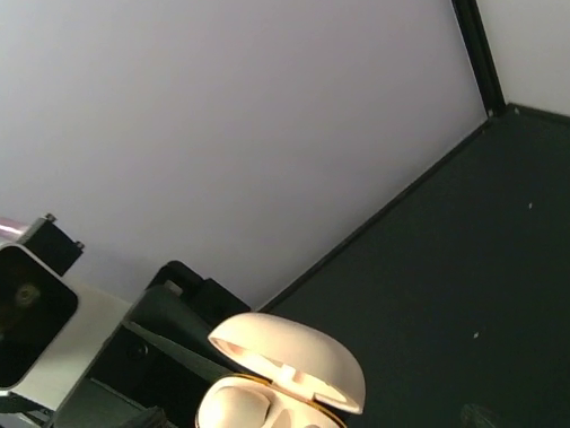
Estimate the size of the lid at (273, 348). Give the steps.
Actual size: about 4.6 cm
Endpoints: (221, 324), (365, 390)
Apparent size = sqrt((365 - 221)^2 + (390 - 324)^2) = 158 px
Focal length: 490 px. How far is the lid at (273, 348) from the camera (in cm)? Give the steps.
Distance from the camera = focal length * actual size / apparent size = 490 * 4.6 / 158 = 14.3 cm
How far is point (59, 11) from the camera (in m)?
0.595
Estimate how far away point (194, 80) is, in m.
0.694
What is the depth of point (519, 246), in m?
0.671
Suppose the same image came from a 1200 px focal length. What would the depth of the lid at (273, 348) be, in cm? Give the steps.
Distance from the camera = focal length * actual size / apparent size = 1200 * 4.6 / 158 = 34.9 cm
